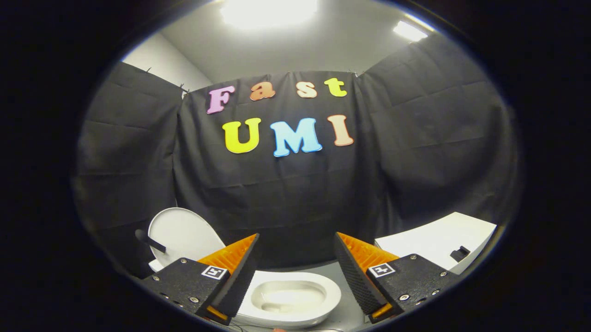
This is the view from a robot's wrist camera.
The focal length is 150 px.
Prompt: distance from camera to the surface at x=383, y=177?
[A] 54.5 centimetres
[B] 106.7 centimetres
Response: B

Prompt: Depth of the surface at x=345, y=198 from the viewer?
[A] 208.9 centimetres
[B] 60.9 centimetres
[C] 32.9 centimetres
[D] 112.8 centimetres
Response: D

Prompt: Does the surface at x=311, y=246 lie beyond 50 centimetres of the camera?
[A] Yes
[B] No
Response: A

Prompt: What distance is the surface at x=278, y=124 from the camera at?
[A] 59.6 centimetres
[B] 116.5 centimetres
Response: B

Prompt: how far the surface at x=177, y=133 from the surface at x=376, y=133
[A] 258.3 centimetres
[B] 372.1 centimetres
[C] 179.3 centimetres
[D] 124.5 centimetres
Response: C

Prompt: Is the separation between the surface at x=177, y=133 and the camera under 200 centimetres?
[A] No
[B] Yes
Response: B

